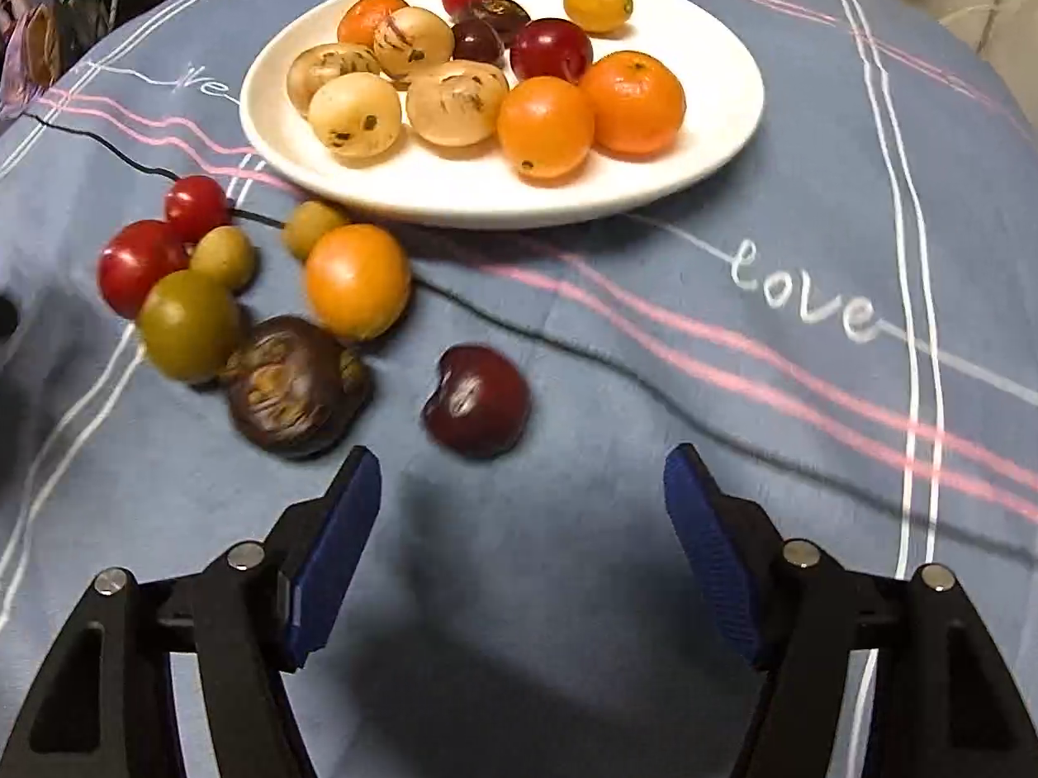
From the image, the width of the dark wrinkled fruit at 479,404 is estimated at 1.0 inches.
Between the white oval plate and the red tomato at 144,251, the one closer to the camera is the red tomato.
